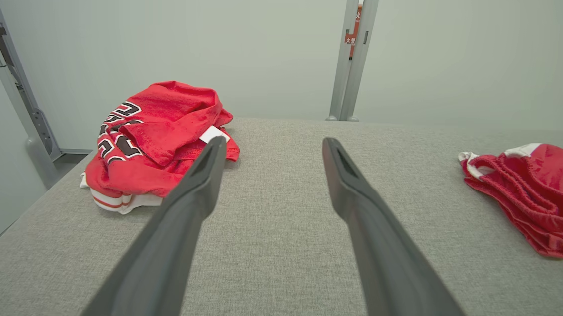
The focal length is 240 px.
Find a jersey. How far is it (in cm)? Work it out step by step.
Position in the image: (157, 135)
Edges: (80, 187), (222, 106)
Size in the image = sqrt((222 - 80)^2 + (187 - 106)^2) = 163 px
Actual size ≈ 20.6 cm
Depth = focal length * actual size / size in the image = 240 * 20.6 / 163 = 30.3 cm
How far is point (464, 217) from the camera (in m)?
0.251
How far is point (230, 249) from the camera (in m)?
0.221
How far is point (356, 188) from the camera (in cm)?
7.7
